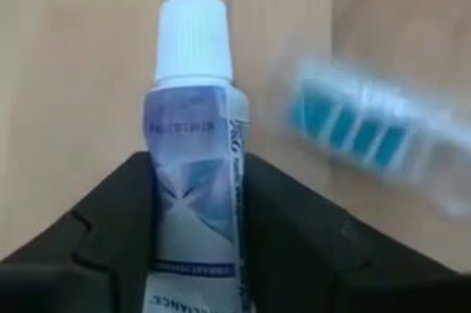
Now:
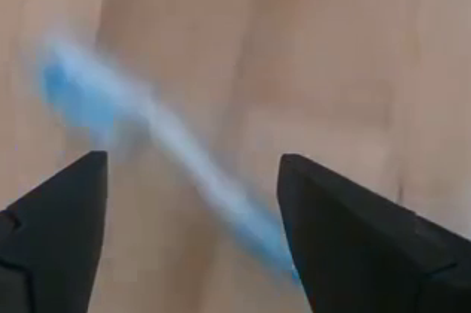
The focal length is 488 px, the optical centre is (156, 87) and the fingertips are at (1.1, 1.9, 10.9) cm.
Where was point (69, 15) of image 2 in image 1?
[294, 41]
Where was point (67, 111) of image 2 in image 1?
[339, 137]
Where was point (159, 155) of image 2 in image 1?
[470, 172]
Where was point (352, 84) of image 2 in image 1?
out of view
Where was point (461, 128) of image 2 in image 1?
out of view
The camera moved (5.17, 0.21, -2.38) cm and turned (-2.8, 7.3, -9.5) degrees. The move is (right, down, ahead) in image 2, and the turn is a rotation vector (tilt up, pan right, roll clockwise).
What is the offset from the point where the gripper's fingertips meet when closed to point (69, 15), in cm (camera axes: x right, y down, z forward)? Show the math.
In image 1: (294, 41)
Lens distortion: small
Corrected for the turn = (294, 41) rotated by (2.8, -7.3, 9.5) degrees = (237, 36)
Shift in x = 237 - 69 = 168 px
Pixels from centre = 237 - 156 = 81 px
Depth = (focal length * move right - pixels from centre * move ahead) / shift = (488 * 5.17 - 81 * (-2.38)) / 168 = (2522.96 - (-192.78)) / 168 = 2715.74 / 168 = 16.2 cm
Right of the camera = (x - centre x) * depth / focal length = (69 - 156) * 16.2 / 488 = -2.9 cm
Down from the camera = (y - centre y) * depth / focal length = (15 - 87) * 16.2 / 488 = -2.4 cm
From the fingertips = (right, down, depth) - fingertips = (-2.9, -2.4, 16.2) - (1.1, 1.9, 10.9) = (-4.0, -4.3, 5.3) cm
Would the fingertips close on that exact spot? no
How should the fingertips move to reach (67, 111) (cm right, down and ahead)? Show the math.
In image 1: (339, 137)
Lens distortion: small
Corrected for the turn = (339, 137) rotated by (2.8, -7.3, 9.5) degrees = (262, 135)
Shift in x = 262 - 67 = 195 px
Pixels from centre = 262 - 156 = 106 px
Depth = (focal length * move right - pixels from centre * move ahead) / shift = (488 * 5.17 - 106 * (-2.38)) / 195 = (2522.96 - (-252.28)) / 195 = 2775.24 / 195 = 14.2 cm
Right of the camera = (x - centre x) * depth / focal length = (67 - 156) * 14.2 / 488 = -2.6 cm
Down from the camera = (y - centre y) * depth / focal length = (111 - 87) * 14.2 / 488 = 0.7 cm
From the fingertips = (right, down, depth) - fingertips = (-2.6, 0.7, 14.2) - (1.1, 1.9, 10.9) = (-3.7, -1.2, 3.3) cm
Would the fingertips close on that exact spot? no
